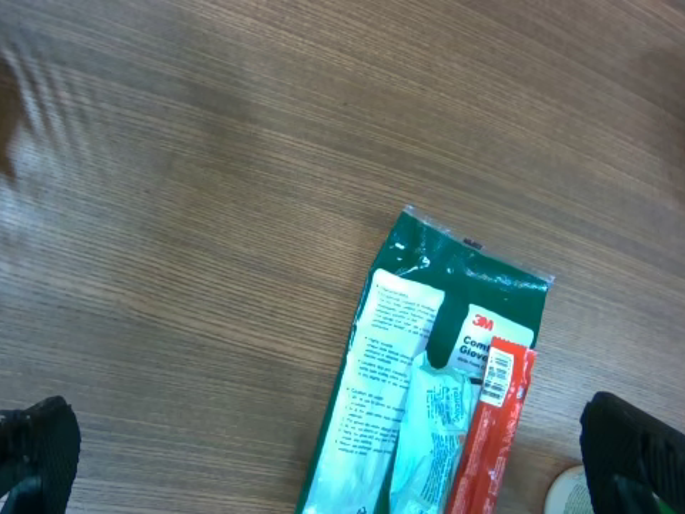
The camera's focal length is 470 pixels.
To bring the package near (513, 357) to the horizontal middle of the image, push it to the left.
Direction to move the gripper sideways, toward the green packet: right.
